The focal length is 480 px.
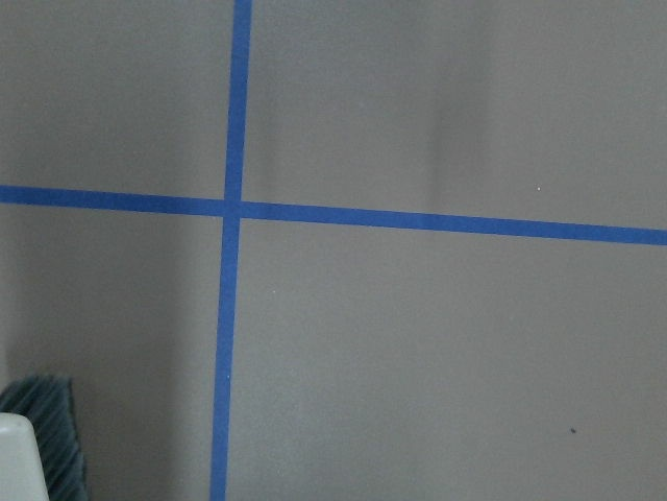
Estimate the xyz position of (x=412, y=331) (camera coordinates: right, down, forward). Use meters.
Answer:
(0.049, 0.052, 0.306)

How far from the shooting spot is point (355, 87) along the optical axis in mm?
285

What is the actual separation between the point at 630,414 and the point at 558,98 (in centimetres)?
21.7

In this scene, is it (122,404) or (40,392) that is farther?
(122,404)

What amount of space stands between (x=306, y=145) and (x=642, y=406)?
0.285m

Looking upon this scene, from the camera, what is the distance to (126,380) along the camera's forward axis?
0.295 metres

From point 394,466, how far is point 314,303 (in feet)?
0.400

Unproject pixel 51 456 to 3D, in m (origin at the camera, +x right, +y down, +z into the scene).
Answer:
(-0.159, 0.116, 0.269)

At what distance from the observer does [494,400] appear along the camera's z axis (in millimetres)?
317

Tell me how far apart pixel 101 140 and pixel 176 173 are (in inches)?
1.79

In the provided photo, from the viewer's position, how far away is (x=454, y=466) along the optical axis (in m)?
0.320

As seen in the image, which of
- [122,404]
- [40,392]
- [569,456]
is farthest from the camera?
[569,456]

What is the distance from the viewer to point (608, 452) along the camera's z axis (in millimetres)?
329

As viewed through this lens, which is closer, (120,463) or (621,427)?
(120,463)

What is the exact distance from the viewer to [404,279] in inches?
11.88

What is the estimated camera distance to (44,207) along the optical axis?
278 millimetres

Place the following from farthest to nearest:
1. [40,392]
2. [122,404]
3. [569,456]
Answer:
[569,456], [122,404], [40,392]

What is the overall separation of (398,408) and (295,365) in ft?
0.240

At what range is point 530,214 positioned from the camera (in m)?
0.303

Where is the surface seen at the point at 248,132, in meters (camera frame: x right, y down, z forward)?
(-0.051, -0.069, 0.283)

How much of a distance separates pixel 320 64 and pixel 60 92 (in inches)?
5.82

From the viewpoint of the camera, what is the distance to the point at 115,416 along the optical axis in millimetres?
297
